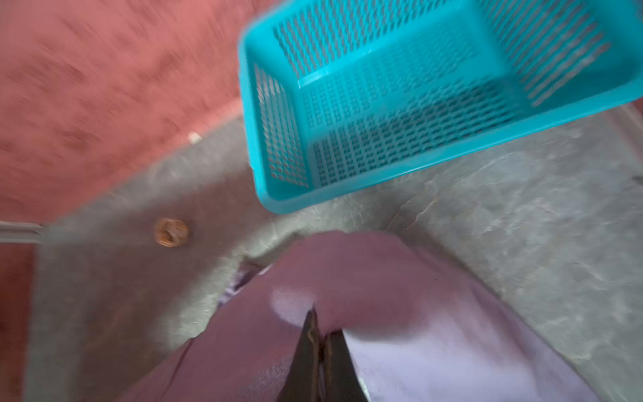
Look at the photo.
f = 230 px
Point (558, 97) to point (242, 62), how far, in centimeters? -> 36.2 centimetres.
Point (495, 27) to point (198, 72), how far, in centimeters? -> 42.7 centimetres.
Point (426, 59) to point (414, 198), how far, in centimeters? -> 18.6 centimetres.
